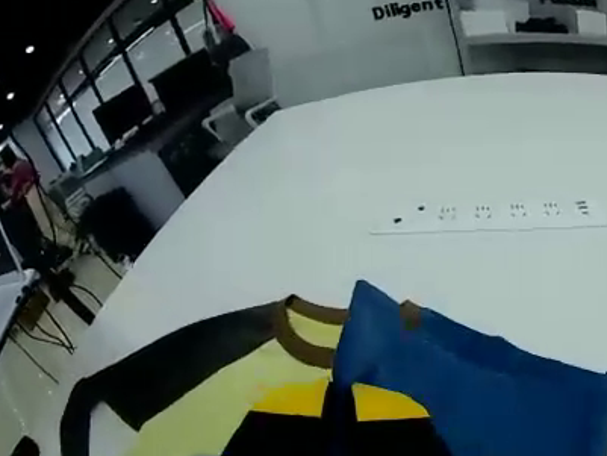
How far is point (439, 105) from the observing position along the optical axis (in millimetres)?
602

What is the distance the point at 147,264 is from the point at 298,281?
0.330 metres

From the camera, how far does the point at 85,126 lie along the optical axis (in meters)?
4.308

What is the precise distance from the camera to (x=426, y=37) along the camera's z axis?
1.934 meters

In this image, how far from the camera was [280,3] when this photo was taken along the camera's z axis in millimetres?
1917

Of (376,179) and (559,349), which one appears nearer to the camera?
(559,349)

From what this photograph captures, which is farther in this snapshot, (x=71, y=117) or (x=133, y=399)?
(x=71, y=117)

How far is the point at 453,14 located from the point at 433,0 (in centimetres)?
63.0

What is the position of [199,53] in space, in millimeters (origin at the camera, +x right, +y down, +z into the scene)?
(-1078, -1735, 2747)

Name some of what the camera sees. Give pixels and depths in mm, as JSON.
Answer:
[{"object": "yellow shirt", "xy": [186, 441], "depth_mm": 234}, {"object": "blue sleeve", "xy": [482, 388], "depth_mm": 180}, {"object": "white power strip", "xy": [497, 215], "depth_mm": 310}]

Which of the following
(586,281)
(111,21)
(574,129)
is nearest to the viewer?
(586,281)

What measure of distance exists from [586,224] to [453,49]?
2.264m

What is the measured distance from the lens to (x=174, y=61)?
3.196m

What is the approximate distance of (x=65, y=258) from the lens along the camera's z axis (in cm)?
238.9

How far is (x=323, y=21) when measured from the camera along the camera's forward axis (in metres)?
2.093

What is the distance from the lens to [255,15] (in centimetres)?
201.9

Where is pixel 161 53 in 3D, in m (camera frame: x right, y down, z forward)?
(-1.756, -2.088, 3.173)

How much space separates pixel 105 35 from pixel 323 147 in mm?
4473
